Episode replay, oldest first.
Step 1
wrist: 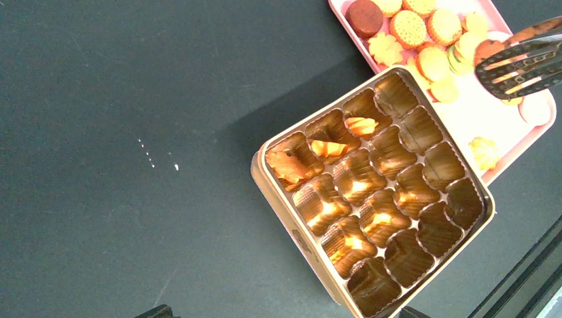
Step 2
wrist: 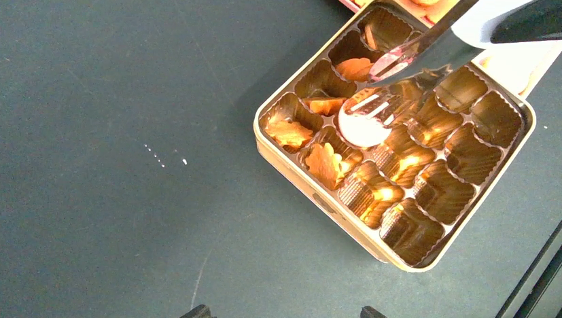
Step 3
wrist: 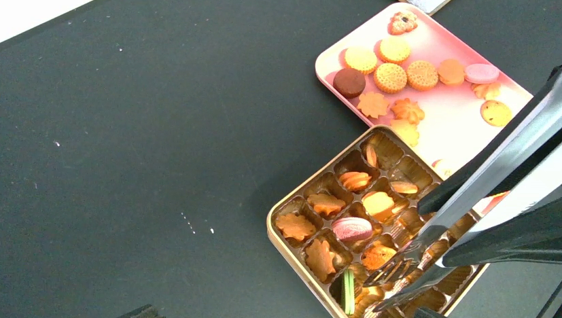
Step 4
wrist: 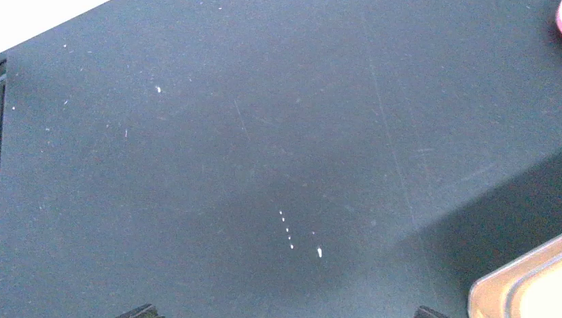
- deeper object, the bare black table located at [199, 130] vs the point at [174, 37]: The point at [174, 37]
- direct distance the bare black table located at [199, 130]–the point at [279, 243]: 13 centimetres
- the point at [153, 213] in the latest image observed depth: 25 centimetres
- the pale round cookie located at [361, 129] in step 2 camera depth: 24 centimetres
